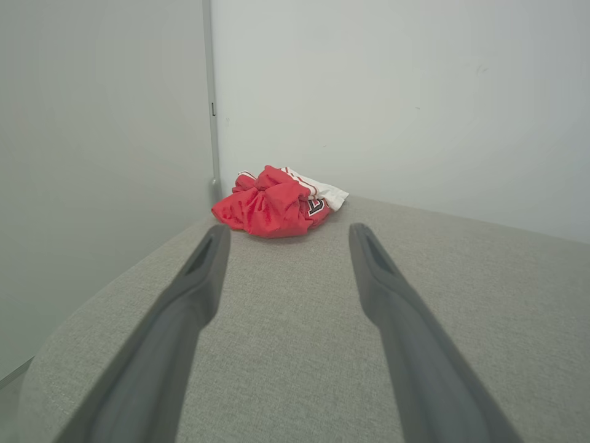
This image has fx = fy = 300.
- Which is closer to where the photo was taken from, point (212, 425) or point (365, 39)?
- Point (212, 425)
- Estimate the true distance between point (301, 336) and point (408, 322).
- Around 8.9 in
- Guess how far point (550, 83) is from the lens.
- Around 21.6 in
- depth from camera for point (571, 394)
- Around 8.9 in
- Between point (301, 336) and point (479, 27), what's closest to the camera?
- Point (301, 336)
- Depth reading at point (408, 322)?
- Around 2.6 in
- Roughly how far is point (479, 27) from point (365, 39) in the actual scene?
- Around 8.9 in
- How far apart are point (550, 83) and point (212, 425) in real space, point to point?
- Around 30.5 in
